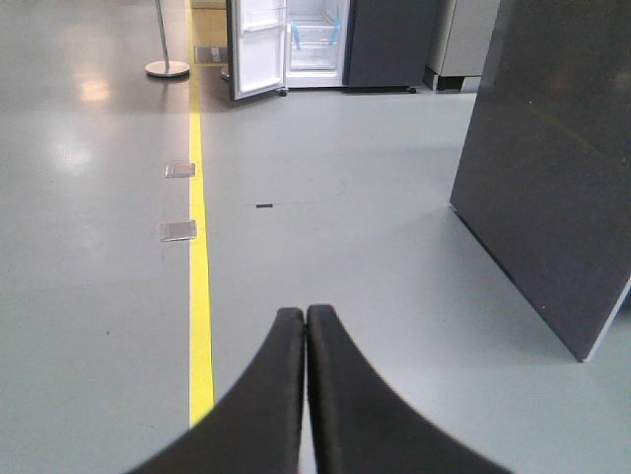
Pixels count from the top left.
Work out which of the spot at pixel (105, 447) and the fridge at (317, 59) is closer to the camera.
The spot at pixel (105, 447)
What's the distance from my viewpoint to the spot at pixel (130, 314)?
About 133 cm
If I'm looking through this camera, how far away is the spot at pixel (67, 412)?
About 108 cm
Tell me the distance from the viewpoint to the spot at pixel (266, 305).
About 138 cm
